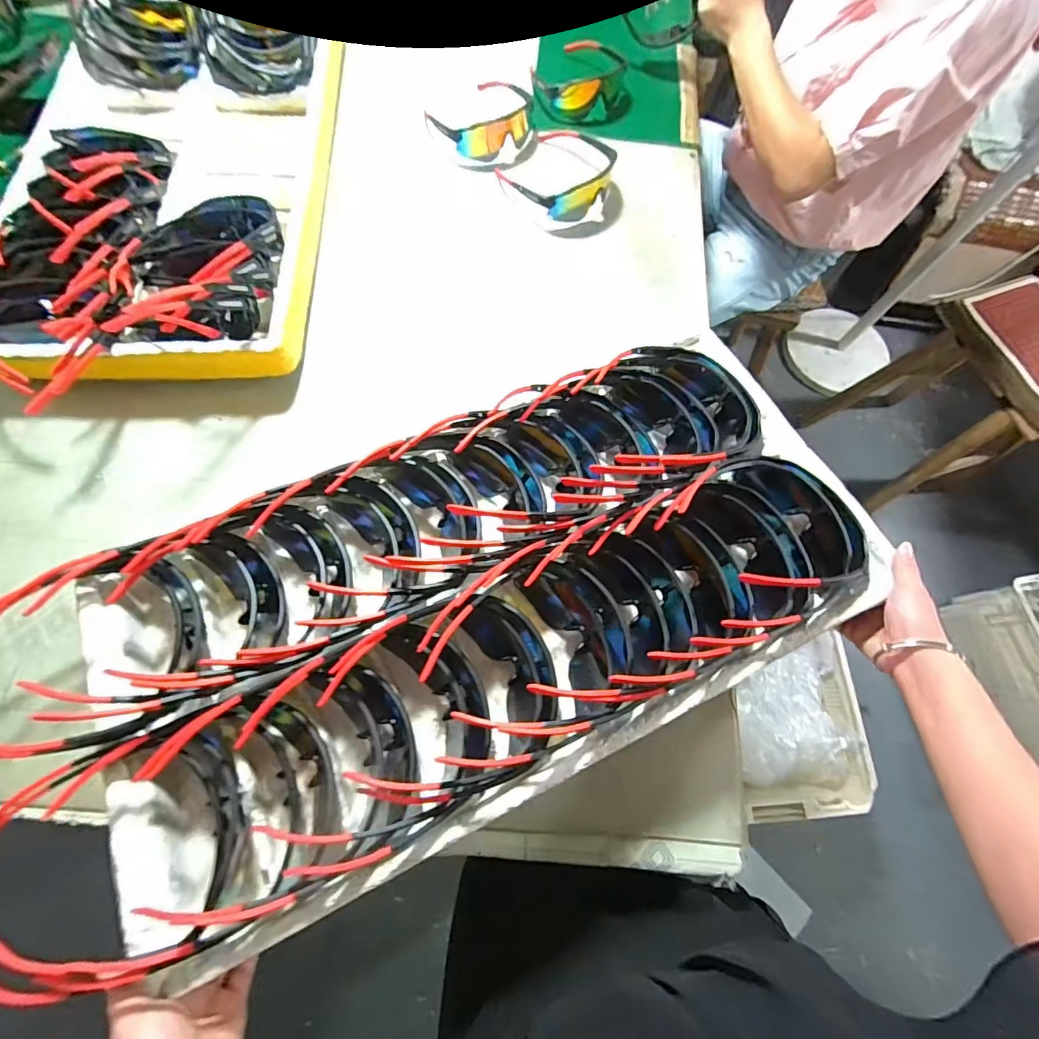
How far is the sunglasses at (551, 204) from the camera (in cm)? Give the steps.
Opposite edges: (535, 137), (607, 195)
Real span ≈ 13.9 cm
Span in the image = sqrt((607 - 535)^2 + (195 - 137)^2) = 92 px
Focal length ≈ 480 px
Distance = focal length * real span / span in the image = 480 * 13.9 / 92 = 72.5 cm
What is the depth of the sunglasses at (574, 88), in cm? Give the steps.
Opposite edges: (532, 79), (623, 79)
Real span ≈ 15.2 cm
Span in the image = 623 - 532 = 91 px
Distance = focal length * real span / span in the image = 480 * 15.2 / 91 = 80.2 cm
